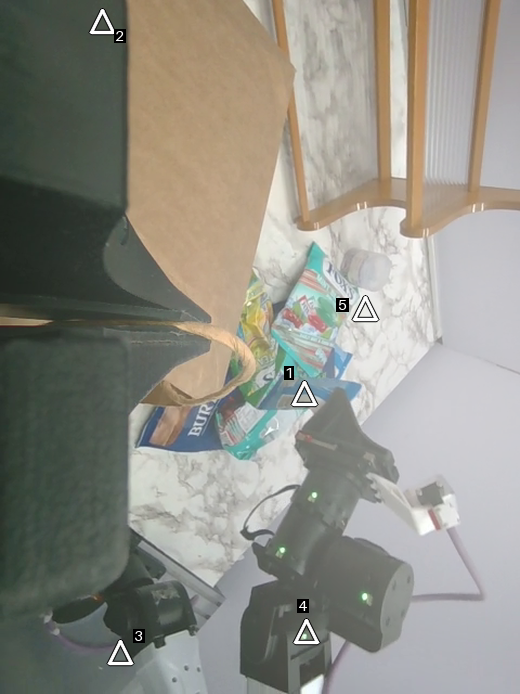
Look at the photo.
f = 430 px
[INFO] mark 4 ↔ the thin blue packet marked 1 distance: 24.9 centimetres
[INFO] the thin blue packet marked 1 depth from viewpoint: 51.9 centimetres
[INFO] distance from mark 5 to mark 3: 70.3 centimetres
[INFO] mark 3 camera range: 67.9 centimetres
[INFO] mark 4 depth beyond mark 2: 32.0 centimetres
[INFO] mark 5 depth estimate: 75.7 centimetres
